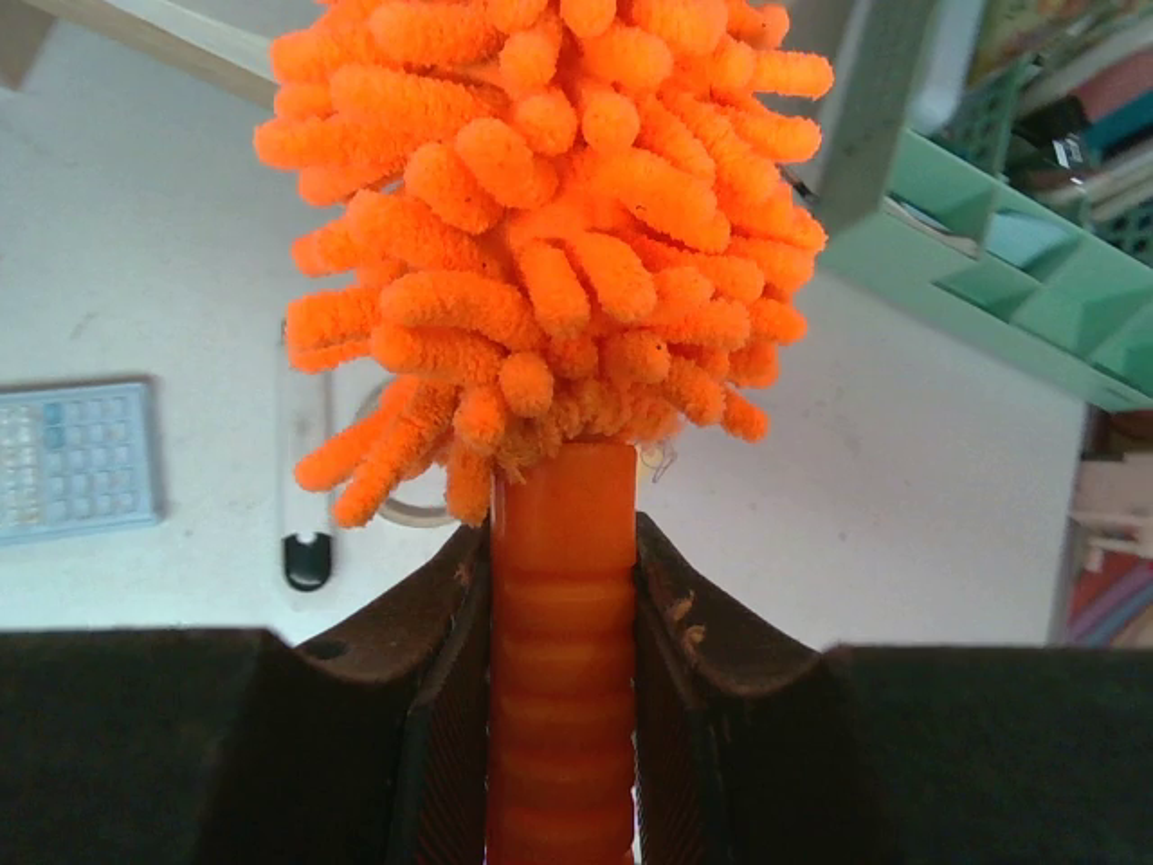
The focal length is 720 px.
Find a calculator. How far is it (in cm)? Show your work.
Position in the image: (78, 464)
Edges: (70, 387), (80, 533)
Span in pixels = √((80 − 70)² + (533 − 387)²) = 146 px
Real span ≈ 7.9 cm
Distance from the camera = focal length × real span / span in pixels = 720 × 7.9 / 146 = 39.0 cm
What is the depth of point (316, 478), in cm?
11.2
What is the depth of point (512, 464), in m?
0.11
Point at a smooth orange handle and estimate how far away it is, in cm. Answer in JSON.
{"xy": [562, 712], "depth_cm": 10.9}
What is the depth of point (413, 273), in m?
0.10
